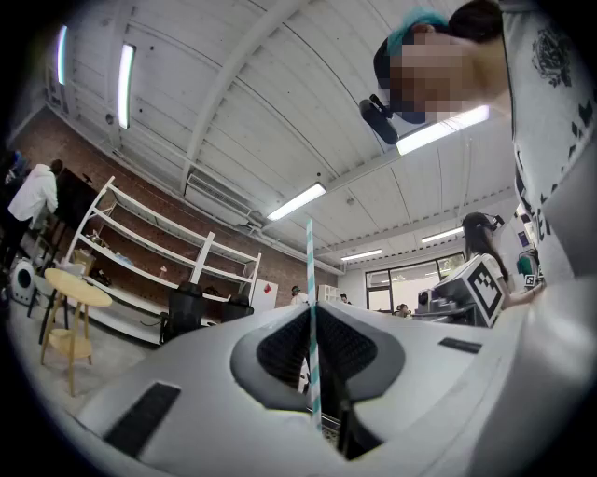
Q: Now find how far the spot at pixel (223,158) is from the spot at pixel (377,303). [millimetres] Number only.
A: 5219
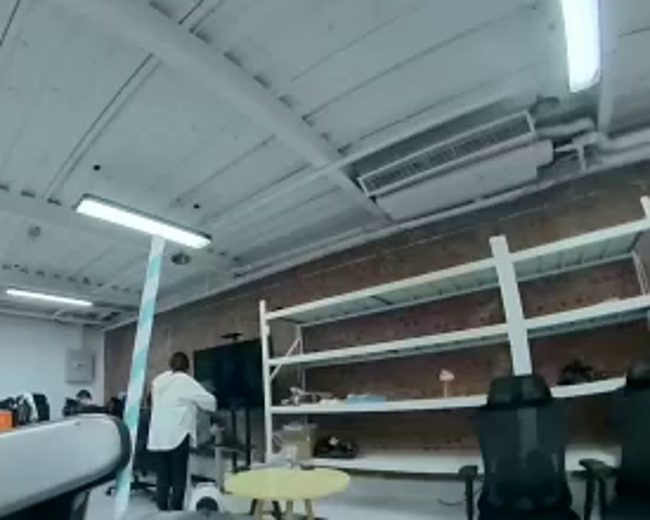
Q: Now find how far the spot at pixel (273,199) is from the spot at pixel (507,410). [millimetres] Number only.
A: 2185
